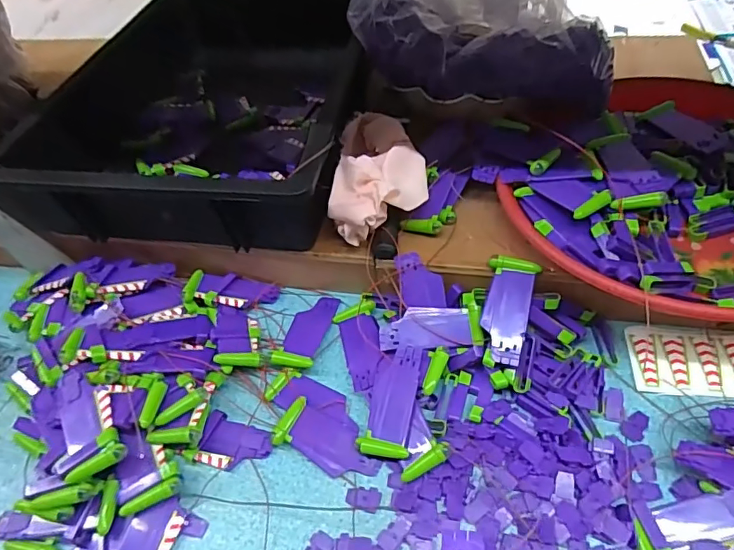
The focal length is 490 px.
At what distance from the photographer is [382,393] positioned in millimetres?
404

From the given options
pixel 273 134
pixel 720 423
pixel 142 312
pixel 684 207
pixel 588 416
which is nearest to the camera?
pixel 720 423

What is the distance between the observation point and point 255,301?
492 mm

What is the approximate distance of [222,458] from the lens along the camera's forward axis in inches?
15.99

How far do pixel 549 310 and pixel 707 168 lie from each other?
202 mm

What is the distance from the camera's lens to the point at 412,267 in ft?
1.431

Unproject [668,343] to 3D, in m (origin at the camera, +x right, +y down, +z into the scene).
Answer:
(0.264, 0.060, 0.415)

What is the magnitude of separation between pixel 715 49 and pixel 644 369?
1.966 ft

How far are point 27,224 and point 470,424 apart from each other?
1.533ft

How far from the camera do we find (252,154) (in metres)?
0.550

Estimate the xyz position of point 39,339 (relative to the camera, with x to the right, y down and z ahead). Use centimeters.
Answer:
(-30.1, 6.0, 47.0)

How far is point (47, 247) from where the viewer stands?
53.6cm

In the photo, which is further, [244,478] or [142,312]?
[142,312]

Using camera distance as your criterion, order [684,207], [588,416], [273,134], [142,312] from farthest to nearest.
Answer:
[273,134] > [142,312] > [684,207] > [588,416]

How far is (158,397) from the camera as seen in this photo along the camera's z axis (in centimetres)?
40.8

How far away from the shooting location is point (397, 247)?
442mm

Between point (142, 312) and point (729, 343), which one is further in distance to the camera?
point (142, 312)

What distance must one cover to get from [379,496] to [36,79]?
29.22 inches

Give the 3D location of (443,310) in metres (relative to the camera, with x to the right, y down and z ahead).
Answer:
(0.067, 0.031, 0.426)

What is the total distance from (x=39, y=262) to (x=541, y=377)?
20.79 inches

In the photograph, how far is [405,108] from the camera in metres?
0.568

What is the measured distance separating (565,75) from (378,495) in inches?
15.80
